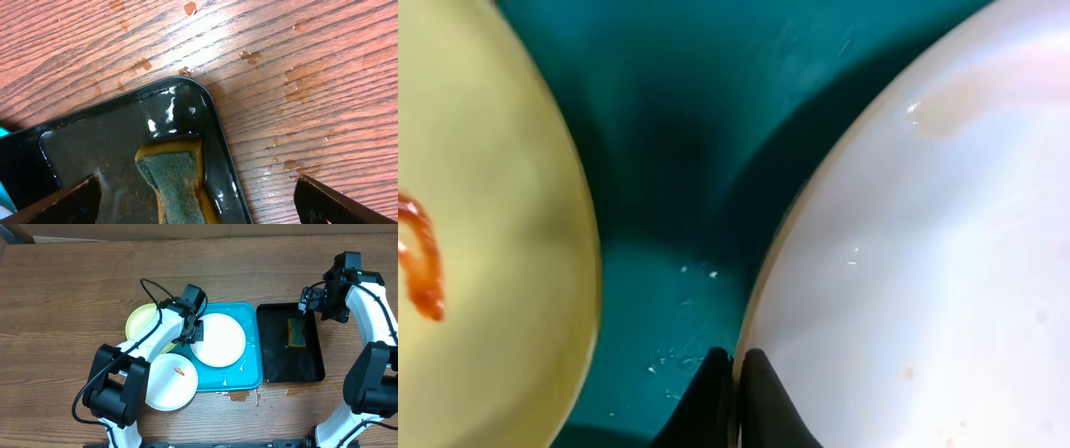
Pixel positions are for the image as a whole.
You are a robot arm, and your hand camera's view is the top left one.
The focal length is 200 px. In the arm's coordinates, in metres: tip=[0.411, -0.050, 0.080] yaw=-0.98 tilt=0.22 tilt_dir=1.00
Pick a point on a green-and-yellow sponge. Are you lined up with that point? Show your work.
Green-and-yellow sponge: pixel (177, 180)
Spot straight below the gripper: (205, 129)
Error right in the image: about -0.021 m
Error up in the image: about -0.034 m
Image right, in the arm's axes = (cos(yaw), sin(yaw)) = (cos(-0.98), sin(-0.98)) = (0.557, -0.830)
Image up, in the arm's axes = (-sin(yaw), cos(yaw)) = (0.830, 0.557)
Move = error right * image right + error up * image up = -0.021 * (0.557, -0.830) + (-0.034) * (0.830, 0.557) = (-0.040, -0.002) m
Goal = tip + move = (0.411, -0.050) + (-0.040, -0.002) = (0.371, -0.052) m
Length of the move = sqrt((-0.040)^2 + (-0.002)^2) = 0.040 m
Lined up (within 0.02 m)? 0.040 >= 0.02, so no
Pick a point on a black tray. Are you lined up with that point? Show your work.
Black tray: pixel (93, 143)
Spot straight below the gripper: (205, 129)
Error right in the image: about -0.107 m
Error up in the image: about -0.018 m
Image right, in the arm's axes = (cos(yaw), sin(yaw)) = (cos(-0.98), sin(-0.98)) = (0.557, -0.830)
Image up, in the arm's axes = (-sin(yaw), cos(yaw)) = (0.830, 0.557)
Move = error right * image right + error up * image up = -0.107 * (0.557, -0.830) + (-0.018) * (0.830, 0.557) = (-0.075, 0.079) m
Goal = tip + move = (0.411, -0.050) + (-0.075, 0.079) = (0.336, 0.029) m
Length of the move = sqrt((-0.075)^2 + 0.079^2) = 0.109 m
Lined up (within 0.02 m)? 0.109 >= 0.02, so no
